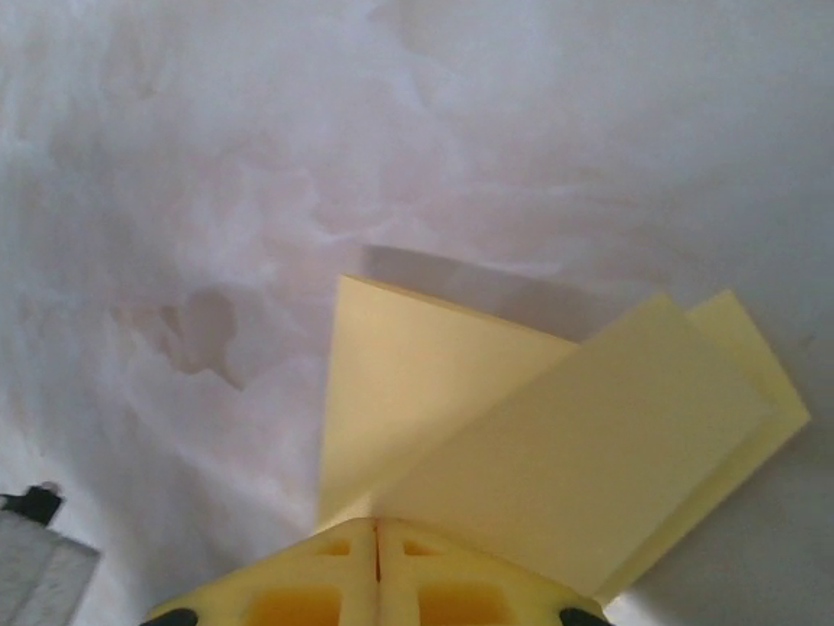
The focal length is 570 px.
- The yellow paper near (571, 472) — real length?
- 4.0 centimeters
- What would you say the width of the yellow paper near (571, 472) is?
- 2.4 centimeters
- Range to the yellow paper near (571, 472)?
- 7.3 centimeters
